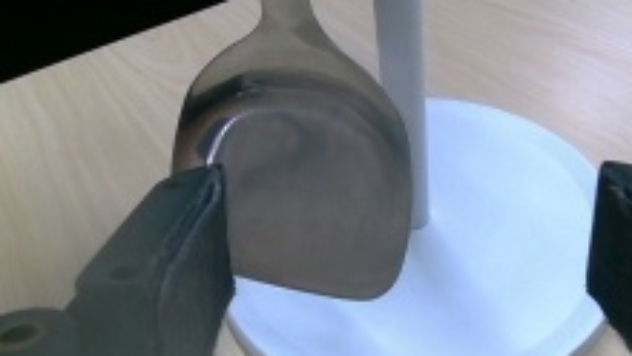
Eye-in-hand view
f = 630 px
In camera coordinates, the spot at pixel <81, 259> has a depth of 0.353 m.
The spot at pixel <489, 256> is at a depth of 0.295 m.
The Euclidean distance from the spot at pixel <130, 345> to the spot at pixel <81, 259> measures 0.305 m.
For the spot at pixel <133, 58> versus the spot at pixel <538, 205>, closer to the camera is the spot at pixel <538, 205>.
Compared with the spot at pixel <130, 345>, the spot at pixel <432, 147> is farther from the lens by 0.292 m.
